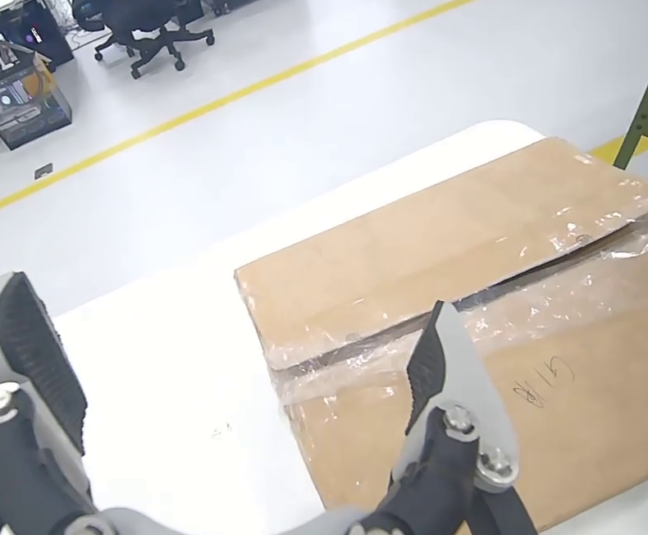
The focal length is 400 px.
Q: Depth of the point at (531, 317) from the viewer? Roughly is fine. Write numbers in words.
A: One foot
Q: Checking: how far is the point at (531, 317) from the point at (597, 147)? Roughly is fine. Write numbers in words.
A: Five feet
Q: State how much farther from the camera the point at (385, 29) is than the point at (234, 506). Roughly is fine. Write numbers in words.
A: Seven feet
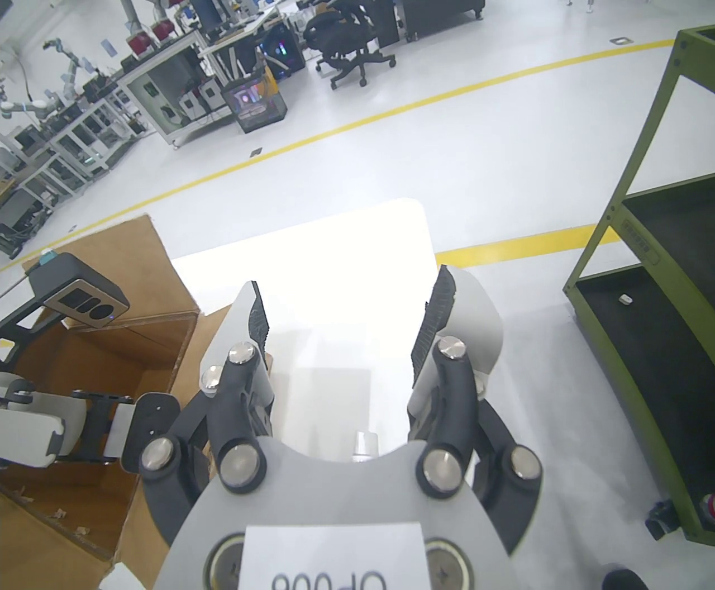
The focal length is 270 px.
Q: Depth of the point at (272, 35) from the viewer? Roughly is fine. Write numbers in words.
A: Nine feet
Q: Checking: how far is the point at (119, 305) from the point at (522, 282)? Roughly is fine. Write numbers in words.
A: Four feet
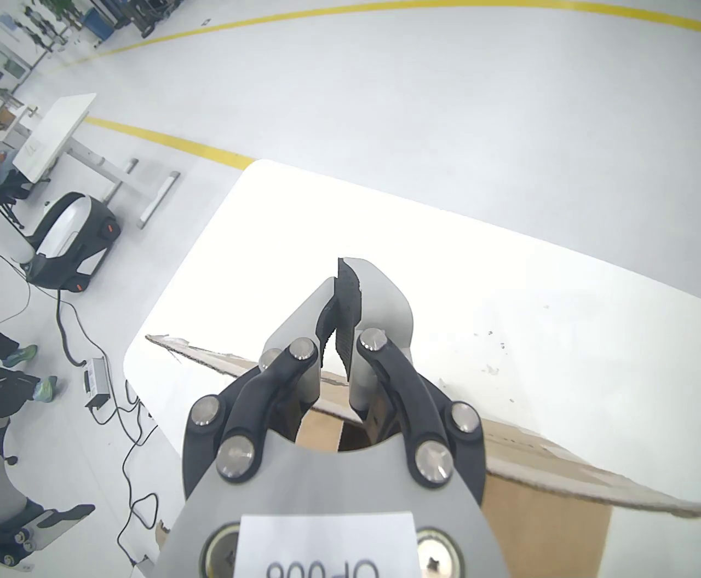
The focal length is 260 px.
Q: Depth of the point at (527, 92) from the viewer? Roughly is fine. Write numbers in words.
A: Four feet
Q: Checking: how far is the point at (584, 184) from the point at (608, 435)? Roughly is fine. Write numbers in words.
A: Three feet
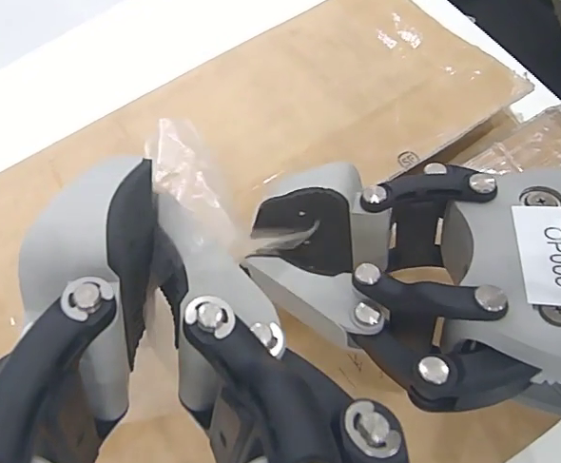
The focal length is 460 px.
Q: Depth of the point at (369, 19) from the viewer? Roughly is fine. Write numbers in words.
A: One foot
